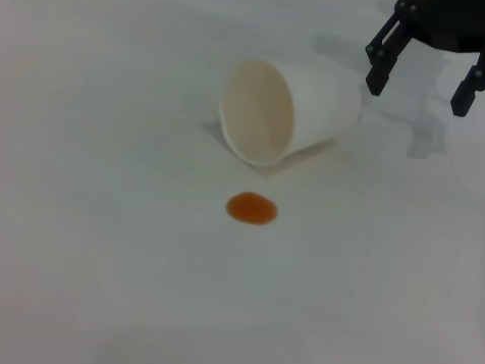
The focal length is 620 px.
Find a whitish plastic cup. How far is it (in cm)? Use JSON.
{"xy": [282, 108], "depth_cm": 40.9}
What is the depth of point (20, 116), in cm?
42.6
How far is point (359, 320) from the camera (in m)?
0.325
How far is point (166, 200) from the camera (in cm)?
37.8
